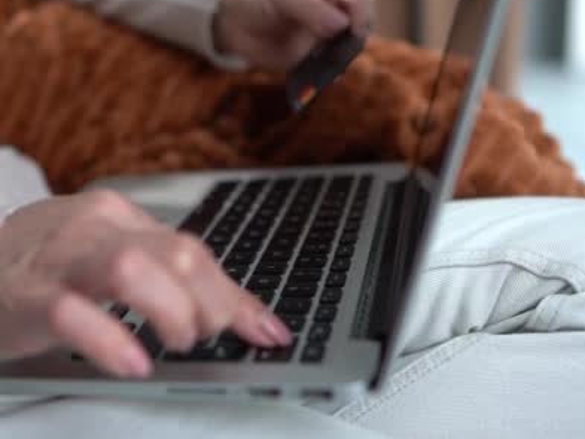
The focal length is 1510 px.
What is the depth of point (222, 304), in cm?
93.3
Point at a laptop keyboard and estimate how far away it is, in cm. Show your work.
Location: (277, 259)
Endpoints: (191, 360), (346, 176)
Size in the image = sqrt((346 - 191)^2 + (360 - 176)^2) = 241 px
True size: about 18.9 cm
Distance from the camera = focal length * true size / size in the image = 1510 * 18.9 / 241 = 118.4 cm
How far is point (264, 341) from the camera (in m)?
0.973
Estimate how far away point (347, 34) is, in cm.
132.5
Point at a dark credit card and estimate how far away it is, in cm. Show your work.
Location: (320, 69)
Endpoints: (288, 98), (356, 36)
Size in the image = sqrt((356 - 288)^2 + (98 - 36)^2) = 92 px
True size: about 8.2 cm
Distance from the camera = focal length * true size / size in the image = 1510 * 8.2 / 92 = 134.6 cm
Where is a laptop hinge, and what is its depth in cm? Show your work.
Location: (390, 259)
Endpoints: (381, 357), (413, 176)
Size in the image = sqrt((413 - 381)^2 + (357 - 176)^2) = 184 px
True size: about 13.5 cm
Distance from the camera = focal length * true size / size in the image = 1510 * 13.5 / 184 = 110.8 cm
